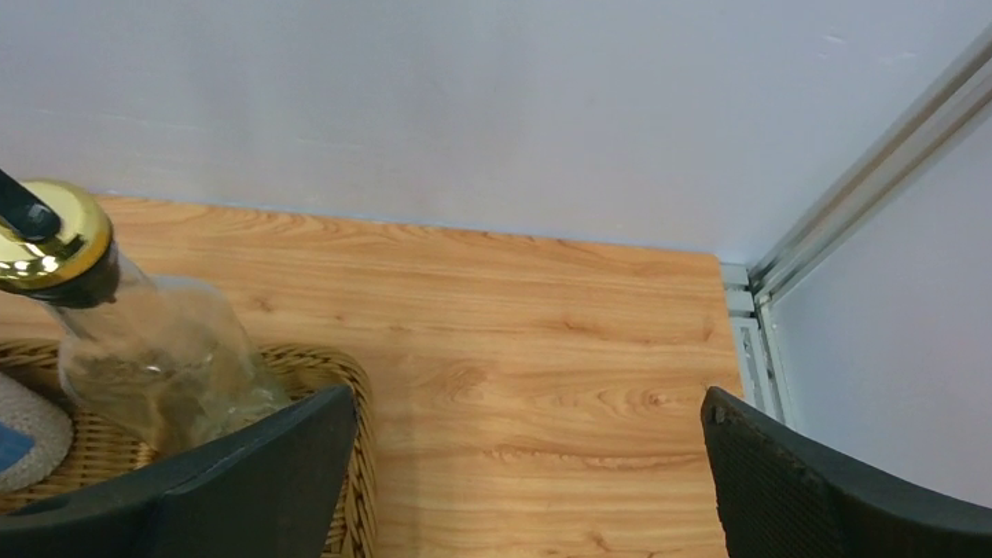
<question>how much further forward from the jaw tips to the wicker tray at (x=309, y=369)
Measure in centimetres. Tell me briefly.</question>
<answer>Roughly 14 cm.</answer>
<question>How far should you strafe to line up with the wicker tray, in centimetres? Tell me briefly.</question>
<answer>Just about 15 cm left.</answer>
